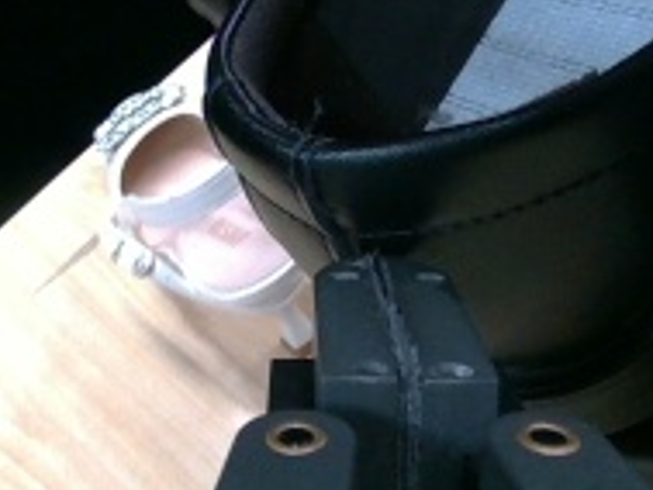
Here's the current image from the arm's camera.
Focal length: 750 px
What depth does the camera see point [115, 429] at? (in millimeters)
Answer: That's 338 mm.
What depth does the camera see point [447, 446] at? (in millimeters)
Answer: That's 82 mm.
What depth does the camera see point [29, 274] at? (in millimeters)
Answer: That's 425 mm.
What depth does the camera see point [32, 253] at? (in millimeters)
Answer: That's 435 mm.
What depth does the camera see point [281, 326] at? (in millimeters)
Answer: That's 344 mm.
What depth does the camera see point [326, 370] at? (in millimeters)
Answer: That's 83 mm.
